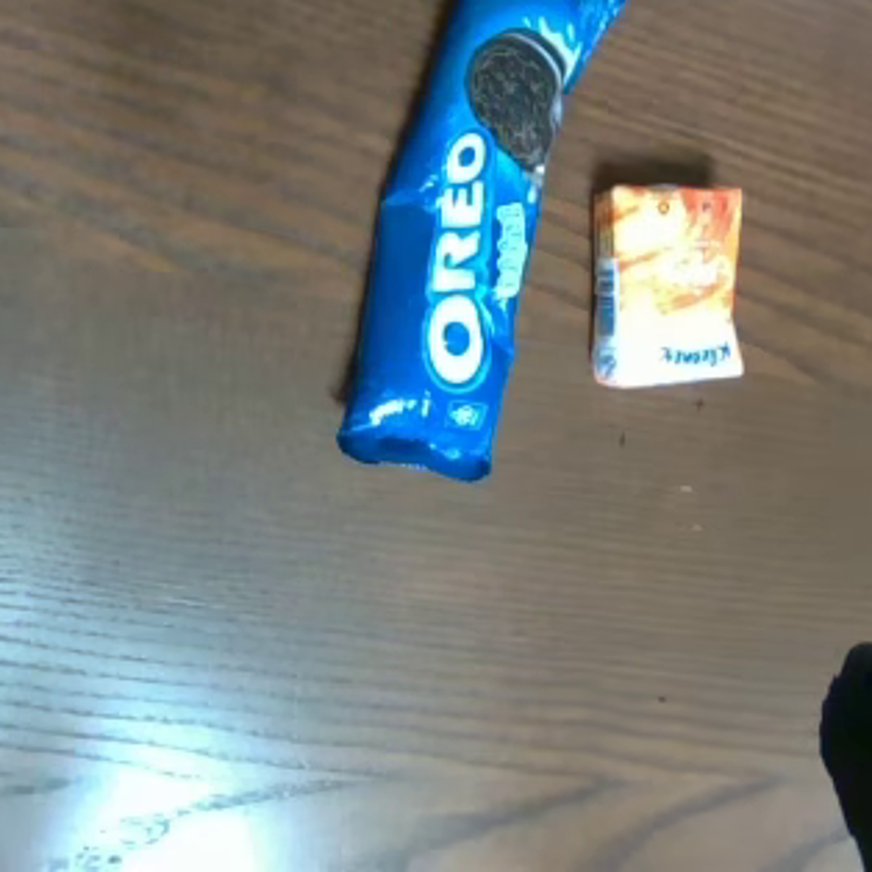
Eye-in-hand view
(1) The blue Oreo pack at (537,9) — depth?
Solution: about 30.8 centimetres
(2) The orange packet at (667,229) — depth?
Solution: about 33.0 centimetres
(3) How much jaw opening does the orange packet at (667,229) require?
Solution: about 5.1 centimetres
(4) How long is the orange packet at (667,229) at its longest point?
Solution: about 7.2 centimetres
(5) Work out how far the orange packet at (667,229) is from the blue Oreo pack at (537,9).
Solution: about 9.1 centimetres
